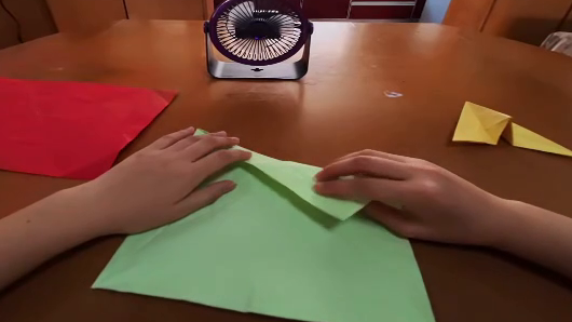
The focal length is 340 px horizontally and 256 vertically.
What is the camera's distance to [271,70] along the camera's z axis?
0.54 meters

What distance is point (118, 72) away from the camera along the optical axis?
1.716ft

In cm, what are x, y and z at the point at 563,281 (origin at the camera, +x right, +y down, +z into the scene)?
(17.9, 9.6, 28.9)

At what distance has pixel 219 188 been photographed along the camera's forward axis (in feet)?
1.05

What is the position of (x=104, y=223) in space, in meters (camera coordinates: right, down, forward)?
(-0.130, 0.057, 0.261)

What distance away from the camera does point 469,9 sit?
69.75 inches

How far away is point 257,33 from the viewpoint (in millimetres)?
470

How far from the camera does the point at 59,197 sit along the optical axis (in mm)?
255

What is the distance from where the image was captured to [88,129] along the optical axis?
0.39 m

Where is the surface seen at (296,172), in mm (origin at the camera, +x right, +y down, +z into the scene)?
(8, 11, 333)

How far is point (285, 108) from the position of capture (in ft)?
1.53

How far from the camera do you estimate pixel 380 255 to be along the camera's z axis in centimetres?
28.8
